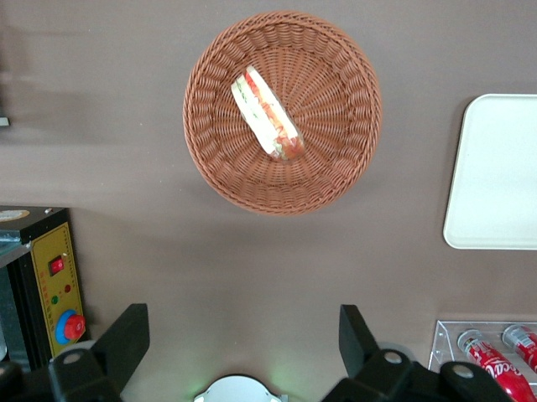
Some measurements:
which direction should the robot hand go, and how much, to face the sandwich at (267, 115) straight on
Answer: 0.4 in right, then 5.0 in up
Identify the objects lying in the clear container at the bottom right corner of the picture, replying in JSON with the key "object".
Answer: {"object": "red drink cans"}
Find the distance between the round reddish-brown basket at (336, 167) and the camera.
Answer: 20.9 in
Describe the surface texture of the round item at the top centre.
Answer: It has a woven, wicker-like texture.
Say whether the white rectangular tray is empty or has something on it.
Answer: The white rectangular tray is empty.
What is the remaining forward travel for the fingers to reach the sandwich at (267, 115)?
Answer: 11.7 in
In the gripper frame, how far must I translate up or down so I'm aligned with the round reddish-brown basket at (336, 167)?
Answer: 2.0 in up
